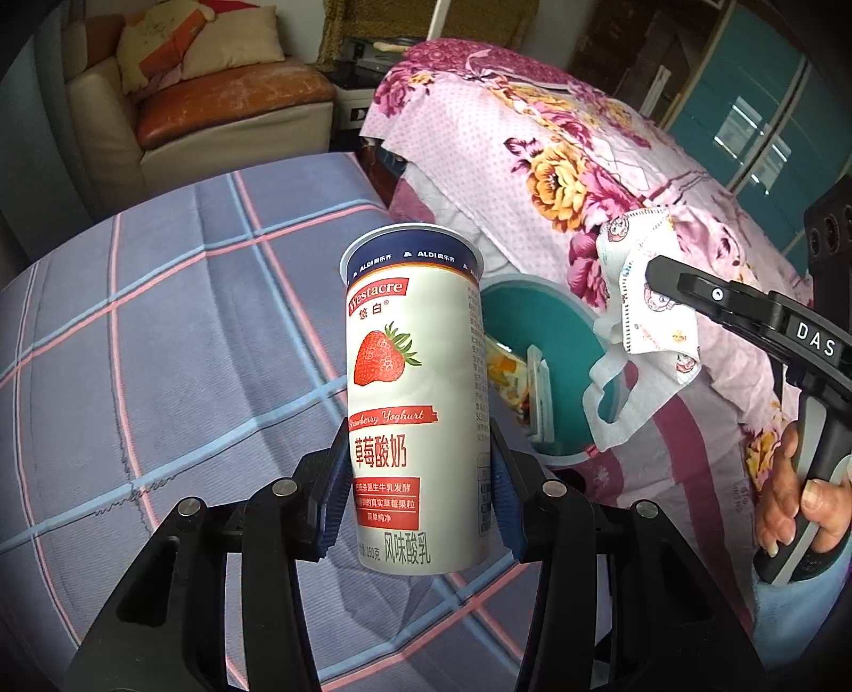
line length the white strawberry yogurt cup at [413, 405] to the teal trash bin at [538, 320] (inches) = 16
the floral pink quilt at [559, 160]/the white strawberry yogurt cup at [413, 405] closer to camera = white strawberry yogurt cup
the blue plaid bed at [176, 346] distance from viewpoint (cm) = 20
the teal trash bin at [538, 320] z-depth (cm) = 44
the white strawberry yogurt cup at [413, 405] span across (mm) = 42
